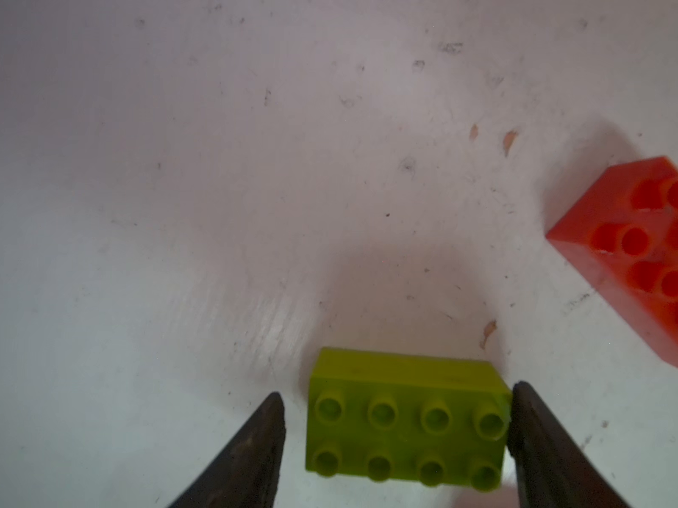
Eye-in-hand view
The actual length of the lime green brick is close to 6 centimeters.
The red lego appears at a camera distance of 8 centimeters.
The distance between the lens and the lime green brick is 9 centimeters.
